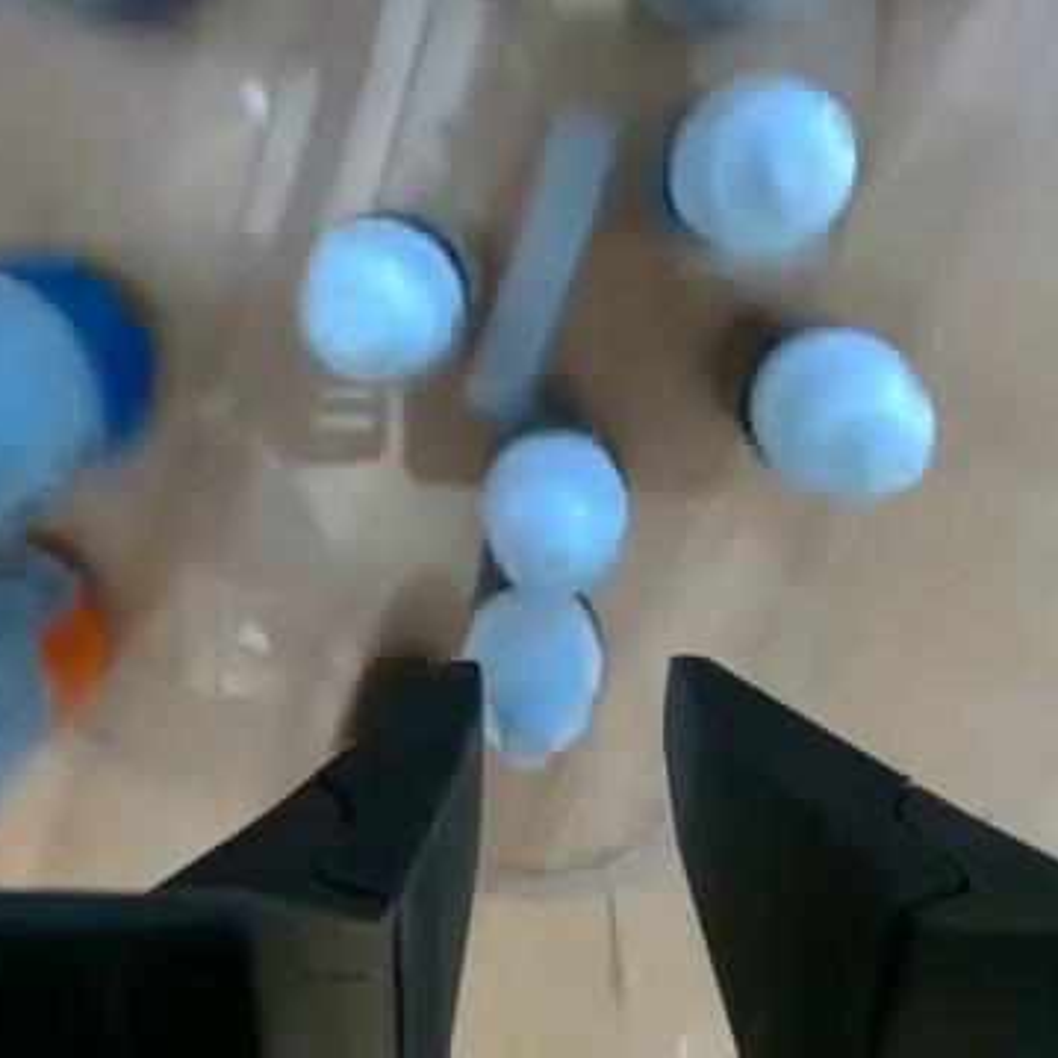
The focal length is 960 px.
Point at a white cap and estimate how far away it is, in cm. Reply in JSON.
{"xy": [841, 414], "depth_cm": 12.2}
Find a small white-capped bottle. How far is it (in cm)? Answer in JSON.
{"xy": [531, 643], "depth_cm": 13.8}
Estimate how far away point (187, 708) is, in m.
0.184
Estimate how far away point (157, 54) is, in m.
0.147
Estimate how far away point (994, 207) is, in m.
0.148
